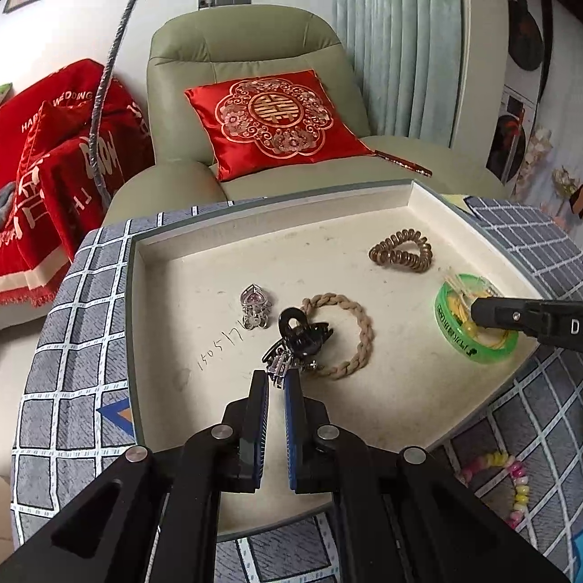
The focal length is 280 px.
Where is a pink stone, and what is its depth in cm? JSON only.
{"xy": [254, 305], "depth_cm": 17.6}
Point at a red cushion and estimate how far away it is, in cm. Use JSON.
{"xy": [275, 117], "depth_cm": 58.2}
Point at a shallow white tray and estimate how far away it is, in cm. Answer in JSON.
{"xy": [131, 287], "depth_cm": 16.3}
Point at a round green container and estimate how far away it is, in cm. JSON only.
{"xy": [454, 337], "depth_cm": 15.6}
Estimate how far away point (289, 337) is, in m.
0.14
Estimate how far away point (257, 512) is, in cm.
10.3
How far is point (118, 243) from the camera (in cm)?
24.9
